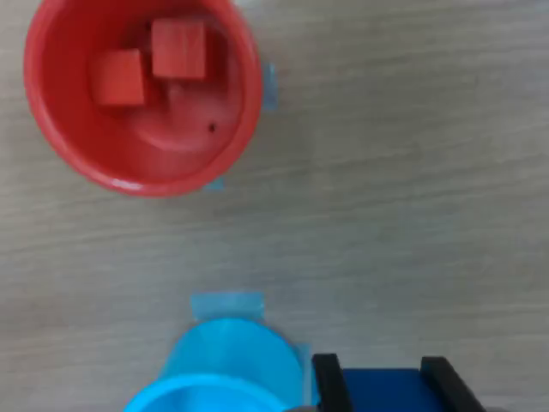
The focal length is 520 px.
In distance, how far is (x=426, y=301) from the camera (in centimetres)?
30.4

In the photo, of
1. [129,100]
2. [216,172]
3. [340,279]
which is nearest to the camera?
[216,172]

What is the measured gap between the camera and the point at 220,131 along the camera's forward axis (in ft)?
0.91

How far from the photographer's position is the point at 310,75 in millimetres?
275

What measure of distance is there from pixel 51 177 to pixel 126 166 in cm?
8.4

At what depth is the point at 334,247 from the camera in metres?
0.30

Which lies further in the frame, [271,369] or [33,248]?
[33,248]

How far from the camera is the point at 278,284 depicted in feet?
1.01

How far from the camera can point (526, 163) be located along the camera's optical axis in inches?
10.97

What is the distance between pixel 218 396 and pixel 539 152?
23.2cm

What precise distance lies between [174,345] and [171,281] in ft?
0.14

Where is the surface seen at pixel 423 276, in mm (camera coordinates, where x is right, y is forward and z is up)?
(85, 300, -39)

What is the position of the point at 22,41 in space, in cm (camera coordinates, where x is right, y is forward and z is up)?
(-13.3, 28.2, 8.8)

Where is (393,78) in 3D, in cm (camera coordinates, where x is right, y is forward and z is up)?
(6.2, 27.2, 6.7)

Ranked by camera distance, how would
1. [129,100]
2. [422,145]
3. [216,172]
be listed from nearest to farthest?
1. [216,172]
2. [129,100]
3. [422,145]

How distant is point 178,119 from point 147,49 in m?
0.04

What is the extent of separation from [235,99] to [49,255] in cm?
14.8

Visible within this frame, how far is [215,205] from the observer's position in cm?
29.8

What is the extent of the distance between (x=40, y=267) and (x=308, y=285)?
16.0cm

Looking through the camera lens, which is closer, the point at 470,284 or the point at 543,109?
the point at 543,109

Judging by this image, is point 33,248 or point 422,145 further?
point 33,248

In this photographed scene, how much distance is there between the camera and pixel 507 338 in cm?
30.6

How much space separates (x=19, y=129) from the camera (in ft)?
0.97
